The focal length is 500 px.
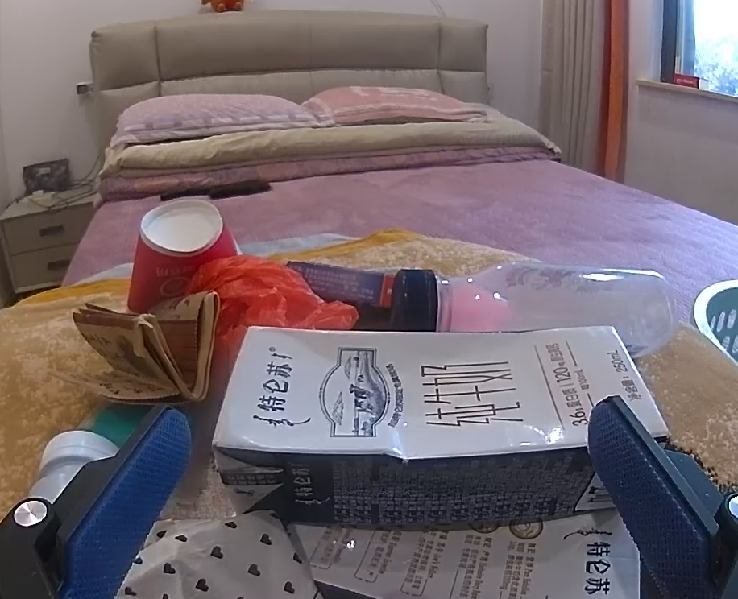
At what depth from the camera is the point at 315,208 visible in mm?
1250

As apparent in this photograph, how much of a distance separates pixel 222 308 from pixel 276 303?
0.093 ft

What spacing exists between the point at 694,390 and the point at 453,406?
19.4 cm

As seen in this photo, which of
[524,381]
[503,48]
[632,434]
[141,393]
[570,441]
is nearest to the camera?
[632,434]

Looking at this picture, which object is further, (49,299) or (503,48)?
(503,48)

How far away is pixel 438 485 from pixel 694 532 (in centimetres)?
8.4

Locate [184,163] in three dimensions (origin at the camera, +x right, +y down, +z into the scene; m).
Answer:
(-0.571, -0.412, 1.414)

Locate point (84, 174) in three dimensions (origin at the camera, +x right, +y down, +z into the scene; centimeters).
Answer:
(-134.9, -56.6, 200.9)

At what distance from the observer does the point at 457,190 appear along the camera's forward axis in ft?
4.628

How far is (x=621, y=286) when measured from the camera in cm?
24.8

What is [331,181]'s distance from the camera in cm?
148.2

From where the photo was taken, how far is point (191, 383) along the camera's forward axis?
222 millimetres

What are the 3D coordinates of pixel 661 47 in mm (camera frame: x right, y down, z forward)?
(1446, -1236, 1919)

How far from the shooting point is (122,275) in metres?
0.396

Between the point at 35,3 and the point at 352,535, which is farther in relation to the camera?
the point at 35,3

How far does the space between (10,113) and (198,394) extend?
93.52 inches

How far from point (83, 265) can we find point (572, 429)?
1053mm

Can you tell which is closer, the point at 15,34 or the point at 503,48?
the point at 15,34

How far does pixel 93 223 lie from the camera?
3.950 ft

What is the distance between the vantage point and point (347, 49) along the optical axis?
204.8 centimetres

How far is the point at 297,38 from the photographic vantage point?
1947 mm

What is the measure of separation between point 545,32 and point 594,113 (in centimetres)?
65.0

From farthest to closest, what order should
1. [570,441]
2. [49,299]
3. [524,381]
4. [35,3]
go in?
1. [35,3]
2. [49,299]
3. [524,381]
4. [570,441]
